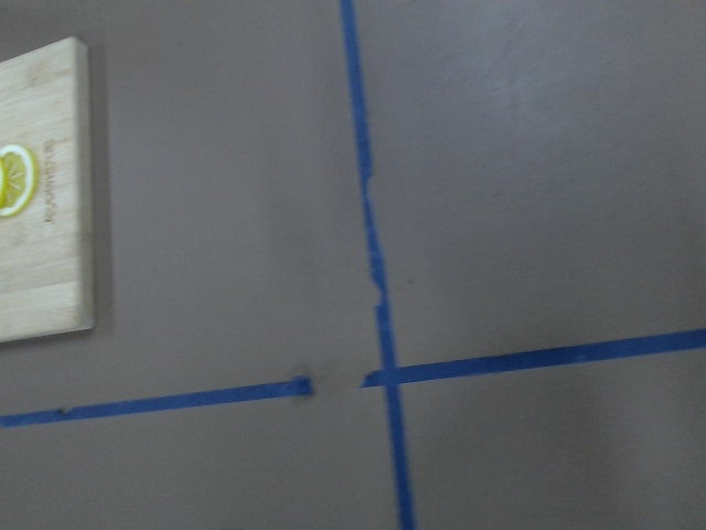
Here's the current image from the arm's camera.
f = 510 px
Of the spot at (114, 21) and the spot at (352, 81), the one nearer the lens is the spot at (352, 81).
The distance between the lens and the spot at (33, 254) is 0.41 m.
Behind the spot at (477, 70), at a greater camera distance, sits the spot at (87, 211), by 0.08 m.
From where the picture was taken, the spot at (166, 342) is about 0.38 m away.
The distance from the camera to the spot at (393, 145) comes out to 0.34 m.
